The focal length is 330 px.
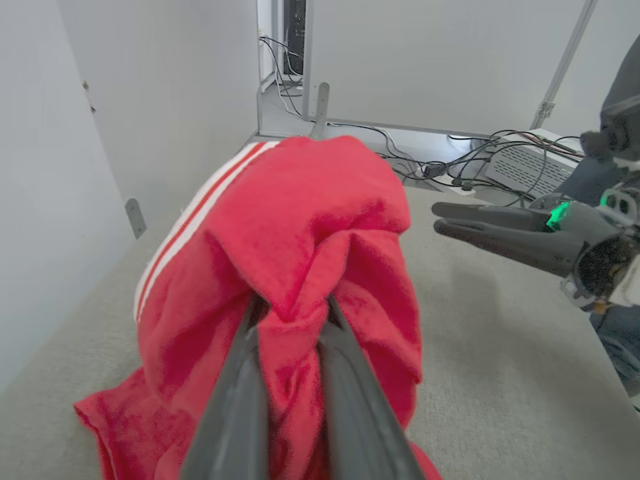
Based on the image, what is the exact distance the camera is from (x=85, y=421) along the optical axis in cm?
20.2

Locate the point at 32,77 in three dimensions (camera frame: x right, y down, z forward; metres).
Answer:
(-0.270, -0.154, 0.274)

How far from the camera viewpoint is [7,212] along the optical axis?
0.270m

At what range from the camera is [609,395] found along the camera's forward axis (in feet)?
0.882

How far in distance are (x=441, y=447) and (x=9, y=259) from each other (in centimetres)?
38.9

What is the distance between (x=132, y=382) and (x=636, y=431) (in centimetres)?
37.4

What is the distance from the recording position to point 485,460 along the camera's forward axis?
0.698 feet

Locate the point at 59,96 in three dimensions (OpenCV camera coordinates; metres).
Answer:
(-0.266, -0.147, 0.303)

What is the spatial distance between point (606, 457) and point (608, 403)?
47 mm

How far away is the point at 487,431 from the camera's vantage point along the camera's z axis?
227mm

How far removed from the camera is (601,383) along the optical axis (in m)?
0.275

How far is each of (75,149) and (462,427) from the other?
0.440 meters

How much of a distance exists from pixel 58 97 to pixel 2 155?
0.085m

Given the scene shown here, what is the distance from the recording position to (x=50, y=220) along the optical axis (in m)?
0.314

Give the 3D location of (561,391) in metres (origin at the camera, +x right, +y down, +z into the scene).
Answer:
(0.187, 0.118, 0.264)

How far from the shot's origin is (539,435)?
233 mm

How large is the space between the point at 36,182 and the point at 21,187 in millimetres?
16

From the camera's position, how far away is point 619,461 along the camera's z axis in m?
0.232
